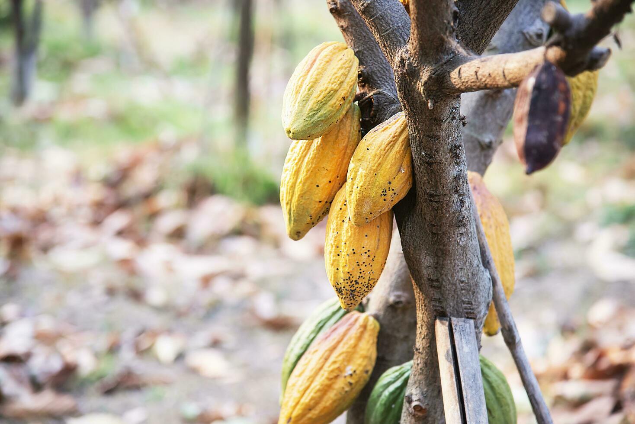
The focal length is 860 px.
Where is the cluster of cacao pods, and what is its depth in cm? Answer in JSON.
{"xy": [341, 171], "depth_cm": 93.8}
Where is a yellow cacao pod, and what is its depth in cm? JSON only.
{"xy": [495, 242], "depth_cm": 103.0}
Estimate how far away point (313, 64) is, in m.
0.895
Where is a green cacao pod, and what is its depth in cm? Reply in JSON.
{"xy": [310, 334], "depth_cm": 110.6}
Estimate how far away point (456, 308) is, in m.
0.940
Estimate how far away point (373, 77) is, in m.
0.974
